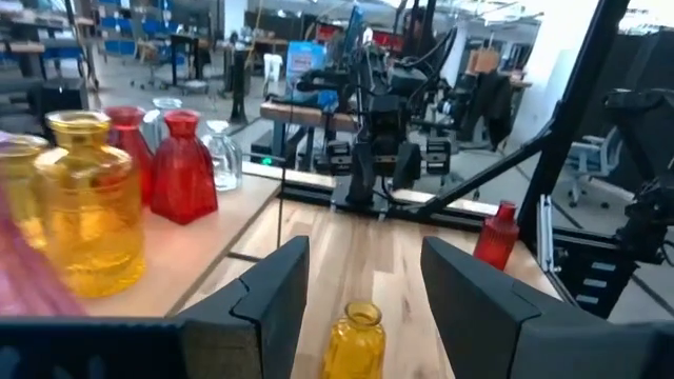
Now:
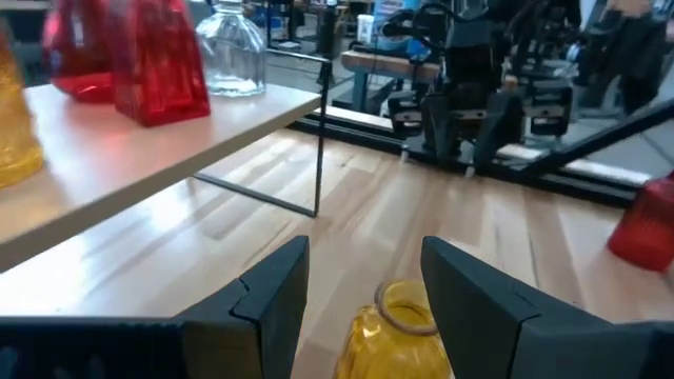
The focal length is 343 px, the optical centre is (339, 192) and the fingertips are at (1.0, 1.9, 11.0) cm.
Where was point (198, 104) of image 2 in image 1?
[212, 204]
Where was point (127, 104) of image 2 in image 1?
[164, 209]
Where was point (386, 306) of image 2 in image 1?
[351, 314]
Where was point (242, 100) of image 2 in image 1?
[230, 192]
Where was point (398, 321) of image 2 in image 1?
[358, 321]
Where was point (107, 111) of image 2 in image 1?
[147, 212]
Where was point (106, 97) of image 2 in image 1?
[144, 203]
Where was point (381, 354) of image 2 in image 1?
[351, 341]
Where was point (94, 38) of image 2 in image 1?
[140, 167]
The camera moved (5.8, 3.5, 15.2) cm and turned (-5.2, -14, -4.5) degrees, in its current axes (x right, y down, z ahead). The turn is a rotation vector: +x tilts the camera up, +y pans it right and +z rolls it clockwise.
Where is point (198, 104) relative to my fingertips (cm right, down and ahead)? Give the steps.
Same point in image 1: (212, 204)
Lens distortion: small
With the camera's turn undone = (212, 204) rotated by (5.2, 14, 4.5) degrees = (302, 167)
Disparity in x = 302 - 198 = 104 px
Pixels from centre = 302 - 339 = -37 px
Depth = (focal length * move right - pixels from centre * move ahead) / disparity = (343 * 5.8 - (-37) * 15.2) / 104 = (1989.4 - (-562.4)) / 104 = 2551.8 / 104 = 24.5 cm
Right of the camera = (x - centre x) * depth / focal length = (198 - 339) * 24.5 / 343 = -10.1 cm
Down from the camera = (y - centre y) * depth / focal length = (104 - 192) * 24.5 / 343 = -6.3 cm
From the fingertips = (right, down, depth) - fingertips = (-10.1, -6.3, 24.5) - (1.0, 1.9, 11.0) = (-11.1, -8.2, 13.5) cm
If I closed now, would that point be between the fingertips? no
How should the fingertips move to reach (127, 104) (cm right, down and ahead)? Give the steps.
Same point in image 1: (164, 209)
Lens distortion: small
With the camera's turn undone = (164, 209) rotated by (5.2, 14, 4.5) degrees = (260, 168)
Disparity in x = 260 - 127 = 133 px
Pixels from centre = 260 - 339 = -79 px
Depth = (focal length * move right - pixels from centre * move ahead) / disparity = (343 * 5.8 - (-79) * 15.2) / 133 = (1989.4 - (-1200.8)) / 133 = 3190.2 / 133 = 24.0 cm
Right of the camera ~ -15.0 cm
Down from the camera ~ -6.2 cm
From the fingertips = (right, down, depth) - fingertips = (-15.0, -6.2, 24.0) - (1.0, 1.9, 11.0) = (-16.0, -8.1, 13.0) cm
If I closed now, would that point be between the fingertips? no
